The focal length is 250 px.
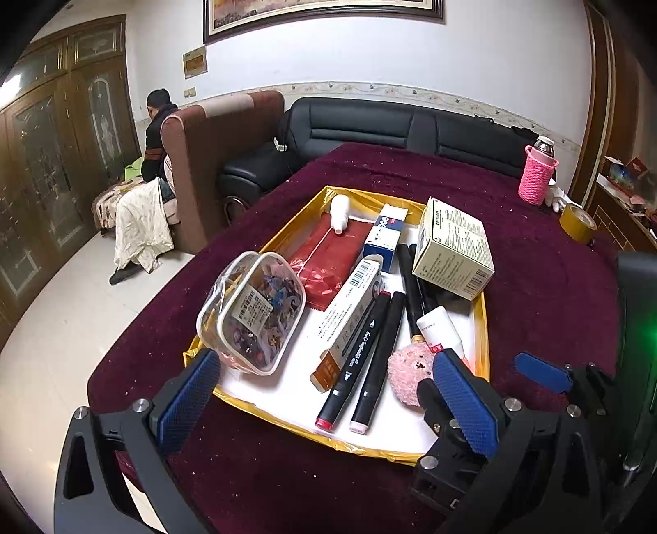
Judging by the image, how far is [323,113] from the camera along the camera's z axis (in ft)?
4.456

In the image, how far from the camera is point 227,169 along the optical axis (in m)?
1.228

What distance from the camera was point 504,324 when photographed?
0.752 feet

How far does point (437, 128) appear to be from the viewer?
120.3 centimetres

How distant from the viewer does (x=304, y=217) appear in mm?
316

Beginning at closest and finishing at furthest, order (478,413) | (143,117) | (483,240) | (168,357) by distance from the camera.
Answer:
(478,413) → (168,357) → (483,240) → (143,117)

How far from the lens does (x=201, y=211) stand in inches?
49.21

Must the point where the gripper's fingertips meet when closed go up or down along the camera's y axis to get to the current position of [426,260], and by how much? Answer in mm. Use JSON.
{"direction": "up", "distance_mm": 49}

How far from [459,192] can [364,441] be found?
511mm

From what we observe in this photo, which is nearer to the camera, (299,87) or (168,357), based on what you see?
(168,357)

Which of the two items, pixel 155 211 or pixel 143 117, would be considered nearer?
pixel 155 211

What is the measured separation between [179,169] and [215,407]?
1.303 m

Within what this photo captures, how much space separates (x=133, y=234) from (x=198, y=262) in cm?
150.0

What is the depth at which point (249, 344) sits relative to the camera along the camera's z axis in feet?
0.550

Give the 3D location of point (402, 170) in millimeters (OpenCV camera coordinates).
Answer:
(179, -251, 545)

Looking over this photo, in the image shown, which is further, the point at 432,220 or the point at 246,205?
the point at 246,205

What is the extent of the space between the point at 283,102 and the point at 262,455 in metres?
2.014

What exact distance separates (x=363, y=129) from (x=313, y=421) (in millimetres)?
1556

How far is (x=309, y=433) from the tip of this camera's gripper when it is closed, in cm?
5.8

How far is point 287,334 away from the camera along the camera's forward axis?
0.209 metres

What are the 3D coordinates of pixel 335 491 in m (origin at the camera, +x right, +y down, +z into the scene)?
(0.006, 0.147, 0.126)

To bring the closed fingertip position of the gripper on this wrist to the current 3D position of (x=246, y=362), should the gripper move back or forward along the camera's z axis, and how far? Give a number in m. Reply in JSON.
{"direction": "forward", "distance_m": 0.031}

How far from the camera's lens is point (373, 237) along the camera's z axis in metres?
0.278

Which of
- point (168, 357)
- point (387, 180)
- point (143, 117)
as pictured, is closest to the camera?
point (168, 357)

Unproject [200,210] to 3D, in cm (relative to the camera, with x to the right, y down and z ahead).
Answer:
(-70.1, -36.3, 124.3)

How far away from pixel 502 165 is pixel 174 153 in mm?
1859

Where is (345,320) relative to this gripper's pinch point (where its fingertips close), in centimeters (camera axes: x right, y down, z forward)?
(1.5, 0.1, 7.2)
